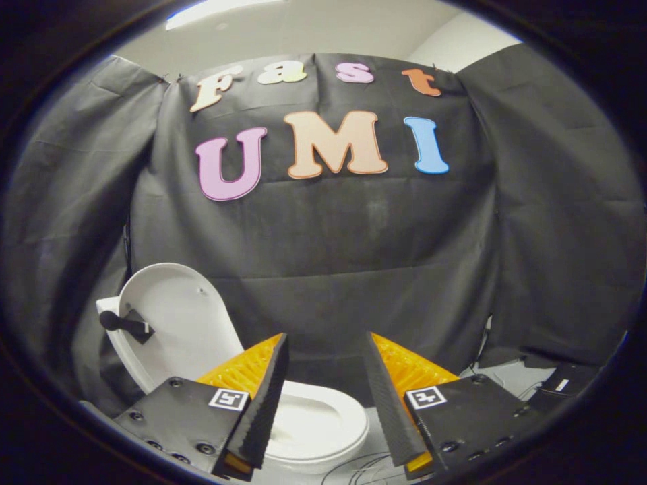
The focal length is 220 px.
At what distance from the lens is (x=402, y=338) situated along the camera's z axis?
2.418 ft

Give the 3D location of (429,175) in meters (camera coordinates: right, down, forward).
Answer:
(0.389, -0.289, 0.715)

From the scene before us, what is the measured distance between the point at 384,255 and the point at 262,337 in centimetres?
56.8

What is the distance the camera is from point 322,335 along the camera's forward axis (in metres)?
0.736

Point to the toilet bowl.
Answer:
(315, 424)

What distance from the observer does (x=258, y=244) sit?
737 mm

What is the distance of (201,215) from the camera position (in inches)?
29.04

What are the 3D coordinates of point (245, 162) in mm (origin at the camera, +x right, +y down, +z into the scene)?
(-283, -337, 720)

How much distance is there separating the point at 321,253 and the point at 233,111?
771 mm

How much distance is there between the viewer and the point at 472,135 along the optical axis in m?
0.715

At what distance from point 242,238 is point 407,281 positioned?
61.0cm

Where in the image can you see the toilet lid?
(177, 316)

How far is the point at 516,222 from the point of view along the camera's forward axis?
693 millimetres

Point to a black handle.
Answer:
(125, 325)

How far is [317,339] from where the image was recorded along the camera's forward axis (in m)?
0.736

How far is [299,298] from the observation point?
0.737 meters

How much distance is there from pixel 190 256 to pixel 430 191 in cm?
93.7
